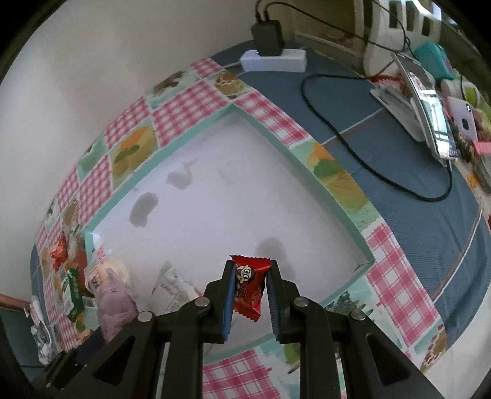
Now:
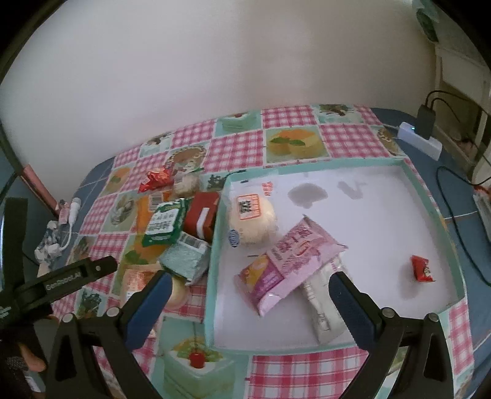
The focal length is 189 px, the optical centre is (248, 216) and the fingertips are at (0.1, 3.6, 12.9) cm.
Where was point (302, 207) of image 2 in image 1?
[140, 227]
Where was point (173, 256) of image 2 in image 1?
[88, 319]
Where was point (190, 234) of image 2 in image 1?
[86, 295]
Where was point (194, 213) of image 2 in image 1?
[82, 276]
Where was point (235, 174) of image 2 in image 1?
[91, 222]
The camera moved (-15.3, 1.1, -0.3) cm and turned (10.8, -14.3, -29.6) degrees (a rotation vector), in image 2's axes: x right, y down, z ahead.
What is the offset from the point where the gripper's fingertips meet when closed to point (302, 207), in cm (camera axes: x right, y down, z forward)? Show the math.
Match in image 1: (140, 227)
Lens distortion: too large to triangulate
Estimated depth: about 24.3 cm
Right of the camera = (x - centre x) * depth / focal length = (302 - 248) * 24.3 / 189 = 6.9 cm
Down from the camera = (y - centre y) * depth / focal length = (207 - 216) * 24.3 / 189 = -1.2 cm
Offset = (right, down, depth) - fingertips = (6.9, -1.2, 24.3) - (0.1, 3.6, 12.9) = (6.8, -4.8, 11.4) cm
Between the fingers? no
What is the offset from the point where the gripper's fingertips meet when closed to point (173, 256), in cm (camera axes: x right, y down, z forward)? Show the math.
Match in image 1: (88, 319)
Lens distortion: too large to triangulate
Estimated depth: about 21.3 cm
Right of the camera: about -9.1 cm
Down from the camera: about 4.8 cm
Offset = (right, down, depth) - fingertips = (-9.1, 4.8, 21.3) - (0.1, 3.6, 12.9) = (-9.2, 1.2, 8.4) cm
Between the fingers? no
